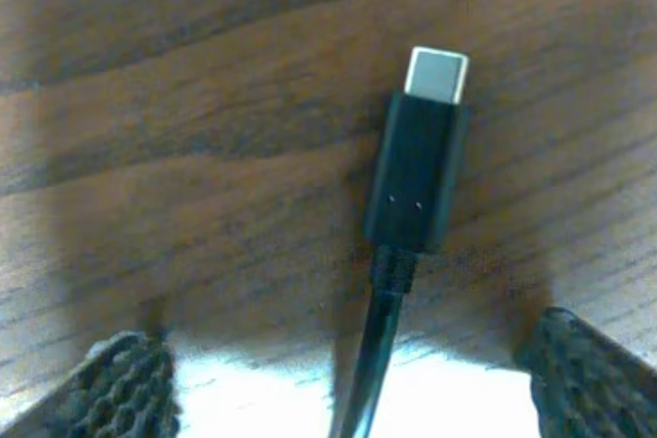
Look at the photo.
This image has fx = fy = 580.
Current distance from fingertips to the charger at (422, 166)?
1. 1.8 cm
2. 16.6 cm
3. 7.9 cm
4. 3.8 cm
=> 4
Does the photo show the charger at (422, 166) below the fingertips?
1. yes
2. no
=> 2
